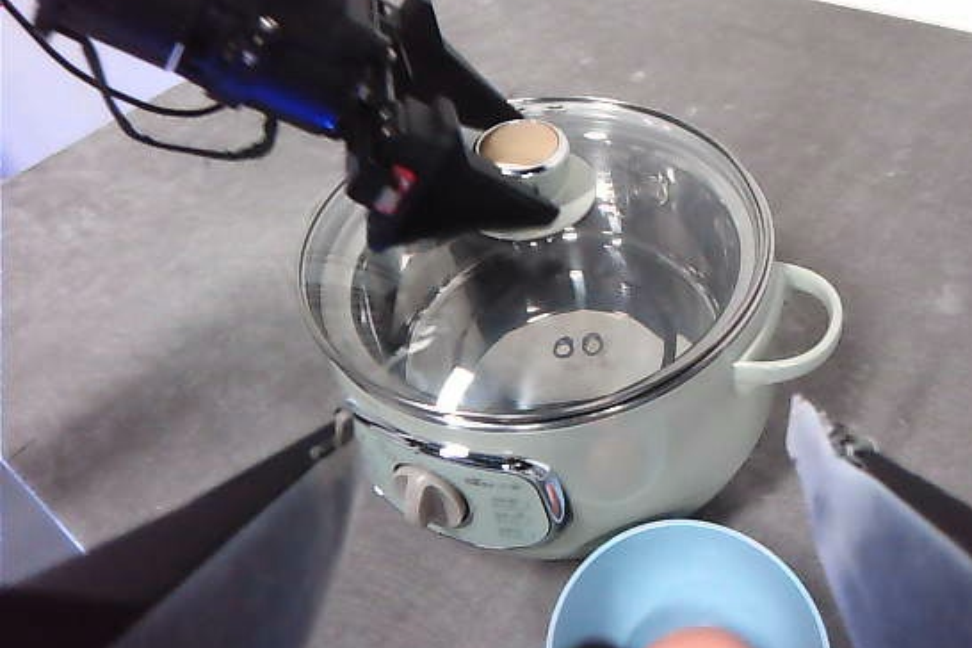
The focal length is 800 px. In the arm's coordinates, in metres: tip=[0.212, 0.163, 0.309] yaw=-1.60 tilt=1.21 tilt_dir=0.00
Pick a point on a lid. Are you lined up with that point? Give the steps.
Lid: pixel (481, 330)
Going straight down, the gripper lands: below the image
Gap right in the image: about -0.079 m
Gap up in the image: about 0.276 m
Image right, in the arm's axes = (cos(yaw), sin(yaw)) = (cos(-1.60), sin(-1.60)) = (-0.029, -1.000)
Image up, in the arm's axes = (-sin(yaw), cos(yaw)) = (1.000, -0.029)
Move = gap right * image right + gap up * image up = -0.079 * (-0.029, -1.000) + 0.276 * (1.000, -0.029) = (0.278, 0.071) m
New position = tip + move = (0.212, 0.163) + (0.278, 0.071) = (0.490, 0.234) m
Length of the move = sqrt(0.278^2 + 0.071^2) = 0.287 m
Lined up (within 0.02 m)? 0.287 >= 0.02, so no
